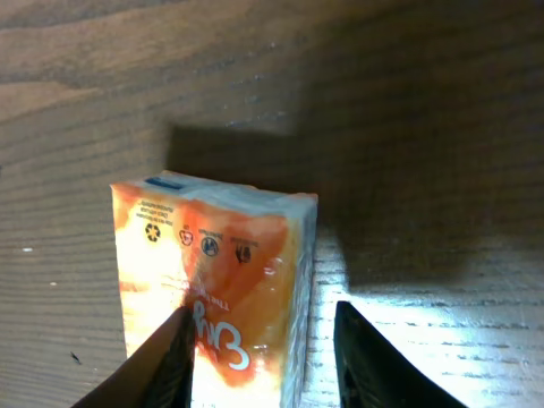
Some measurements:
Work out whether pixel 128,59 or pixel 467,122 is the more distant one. Pixel 128,59.
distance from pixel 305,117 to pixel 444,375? Approx. 8.2 cm.
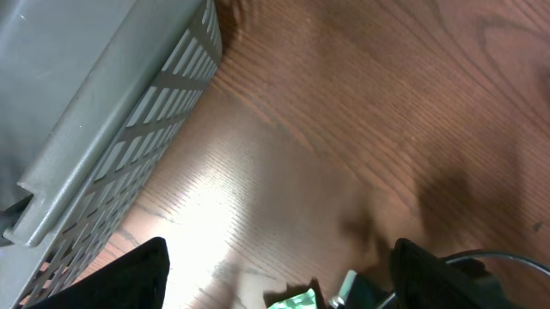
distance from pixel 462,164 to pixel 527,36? Approx. 18.2 cm.
